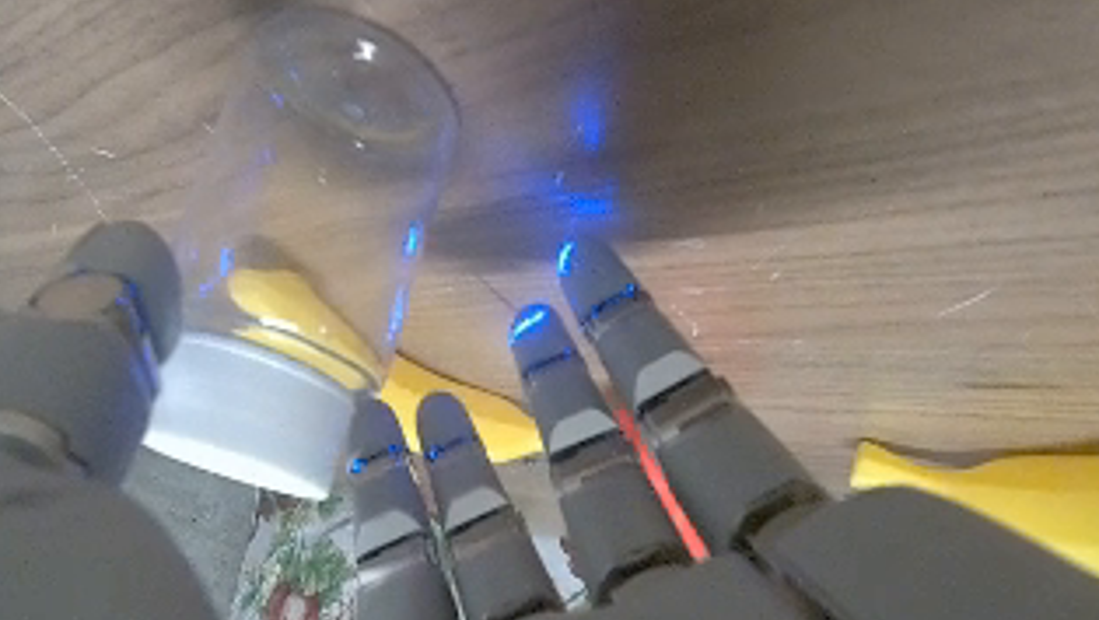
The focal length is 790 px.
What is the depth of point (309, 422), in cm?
12.8
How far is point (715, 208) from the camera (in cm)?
17.0
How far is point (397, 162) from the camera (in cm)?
13.9
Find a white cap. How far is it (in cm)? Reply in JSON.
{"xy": [253, 418], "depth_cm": 12.4}
